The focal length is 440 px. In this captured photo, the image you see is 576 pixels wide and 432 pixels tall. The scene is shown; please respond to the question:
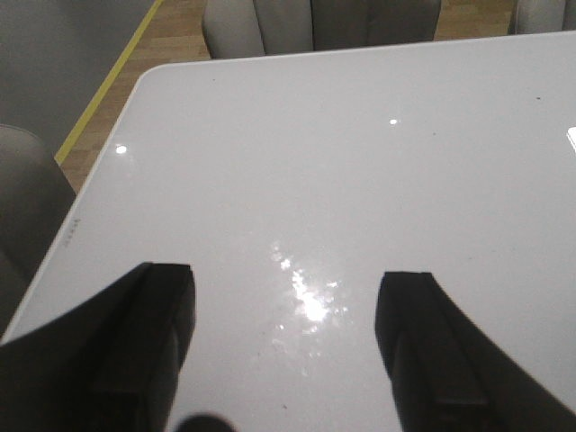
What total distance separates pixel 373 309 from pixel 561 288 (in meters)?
0.17

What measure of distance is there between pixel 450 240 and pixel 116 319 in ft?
1.43

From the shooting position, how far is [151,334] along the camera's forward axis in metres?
0.09

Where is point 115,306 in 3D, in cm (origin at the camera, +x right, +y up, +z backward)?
(-3.4, -2.2, -8.8)

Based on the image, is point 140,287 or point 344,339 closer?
point 140,287

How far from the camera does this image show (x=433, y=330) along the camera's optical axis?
87 millimetres

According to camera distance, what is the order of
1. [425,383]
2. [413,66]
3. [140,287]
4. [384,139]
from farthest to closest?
1. [413,66]
2. [384,139]
3. [140,287]
4. [425,383]

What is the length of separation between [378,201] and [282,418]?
0.26 m

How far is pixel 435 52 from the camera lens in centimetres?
73.1

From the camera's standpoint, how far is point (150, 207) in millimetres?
559

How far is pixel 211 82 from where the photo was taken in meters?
0.75

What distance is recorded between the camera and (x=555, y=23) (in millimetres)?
836

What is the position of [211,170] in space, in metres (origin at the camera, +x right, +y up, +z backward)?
(-0.105, 0.034, -0.595)

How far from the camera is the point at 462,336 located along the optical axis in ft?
0.28

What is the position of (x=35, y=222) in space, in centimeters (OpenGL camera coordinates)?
(-37.6, -4.0, -66.1)

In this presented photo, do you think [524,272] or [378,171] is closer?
[524,272]

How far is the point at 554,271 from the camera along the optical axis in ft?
1.41

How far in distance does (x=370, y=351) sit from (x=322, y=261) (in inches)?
4.22

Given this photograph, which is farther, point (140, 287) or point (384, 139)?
point (384, 139)

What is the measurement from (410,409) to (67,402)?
0.06m

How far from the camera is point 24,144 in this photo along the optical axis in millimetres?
668

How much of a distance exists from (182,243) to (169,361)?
0.44m

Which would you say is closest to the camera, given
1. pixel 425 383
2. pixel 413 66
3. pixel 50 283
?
pixel 425 383
